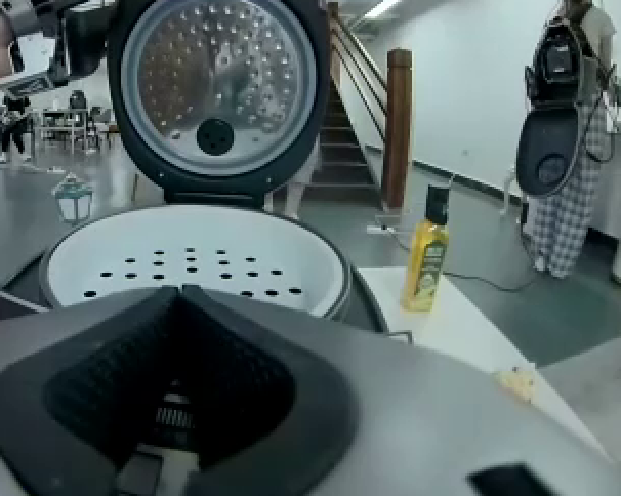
Guess how far the point at [398, 136] is from the lens. (Unit: m) Number only. 2.52
What's the camera depth reading for the point at [35, 226] (m)? Number only. 1.69
Quick check: how far is the point at [466, 109] from the point at [320, 189] (m)? Number only. 2.07
So how far away from us is the point at [466, 109] in this picture (m)? Number only. 3.45
Out of the point at [64, 50] and the point at [68, 3], which is closer in? point at [68, 3]
The point at [320, 189] is how far from the camera (m)? Number only. 2.88
